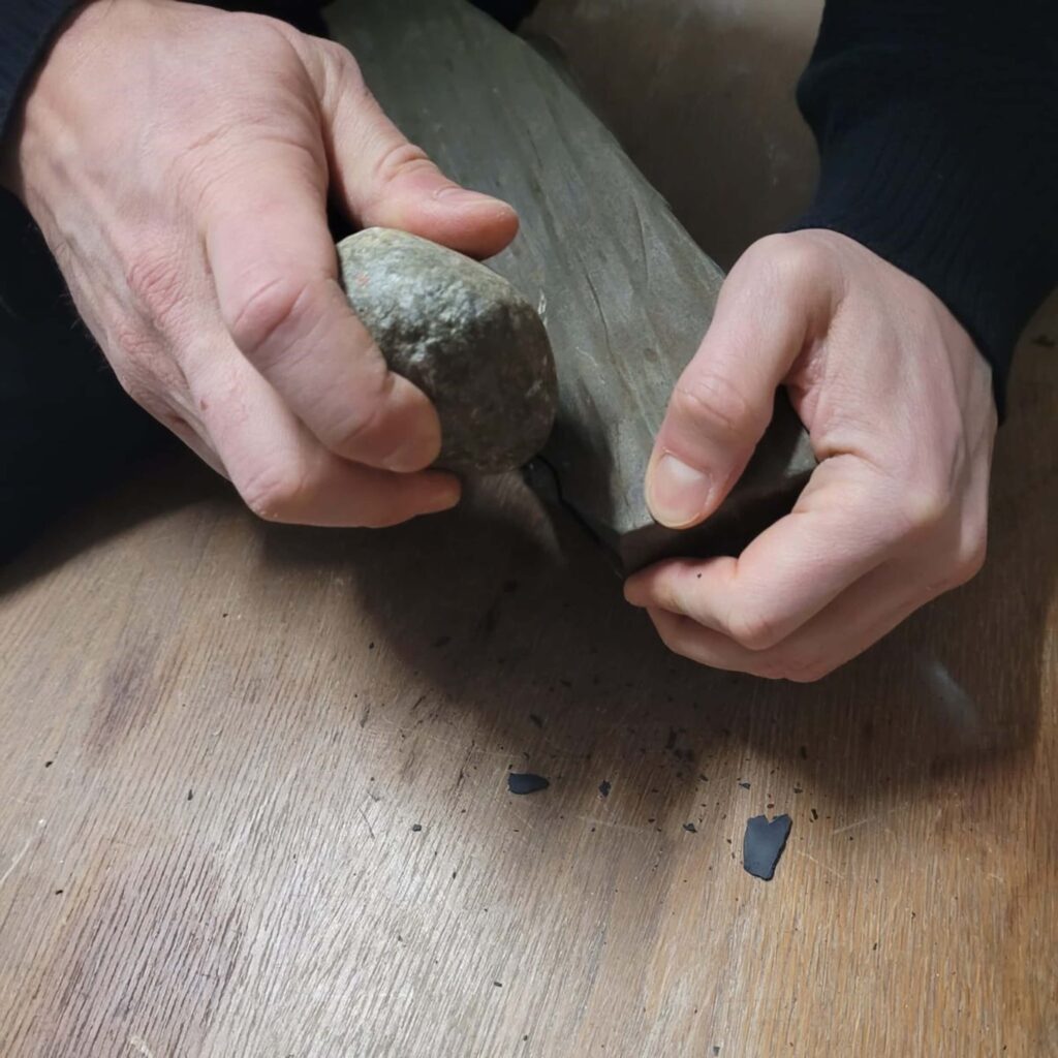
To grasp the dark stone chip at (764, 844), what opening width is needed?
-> 1.0 cm
